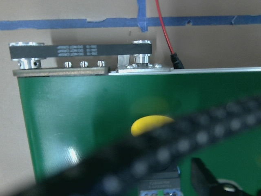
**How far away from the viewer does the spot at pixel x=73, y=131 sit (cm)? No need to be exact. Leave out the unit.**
17

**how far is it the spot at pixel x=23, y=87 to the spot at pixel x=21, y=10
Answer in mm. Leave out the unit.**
106

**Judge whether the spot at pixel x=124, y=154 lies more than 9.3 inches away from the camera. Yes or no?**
No

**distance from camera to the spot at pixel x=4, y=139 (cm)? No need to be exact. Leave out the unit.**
25

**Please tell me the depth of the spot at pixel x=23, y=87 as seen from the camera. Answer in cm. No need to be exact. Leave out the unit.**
16

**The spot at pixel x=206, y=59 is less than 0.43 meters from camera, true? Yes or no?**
Yes

